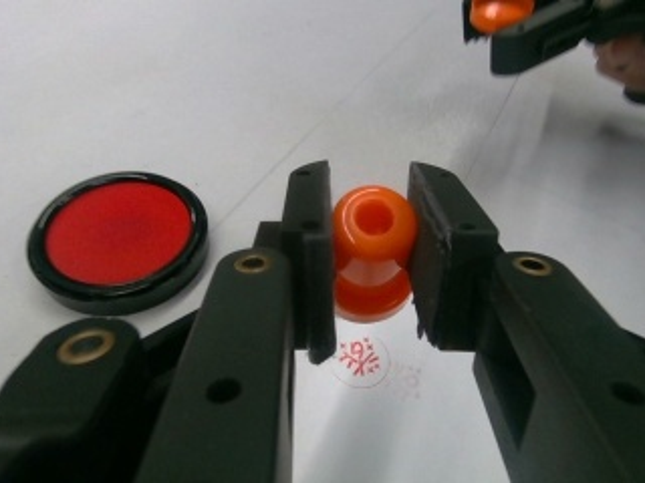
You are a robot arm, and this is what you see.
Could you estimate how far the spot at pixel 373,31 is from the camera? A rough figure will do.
around 35 cm
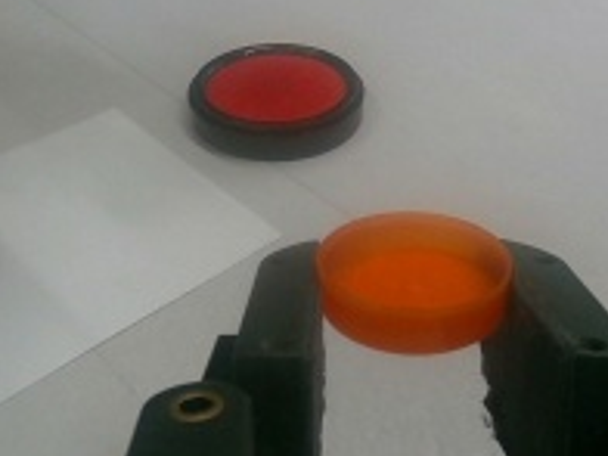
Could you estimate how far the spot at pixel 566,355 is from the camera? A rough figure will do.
around 7 cm
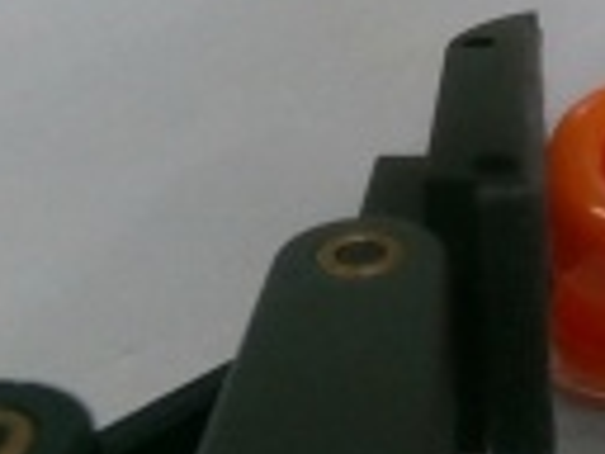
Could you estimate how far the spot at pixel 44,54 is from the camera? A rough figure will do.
around 14 cm
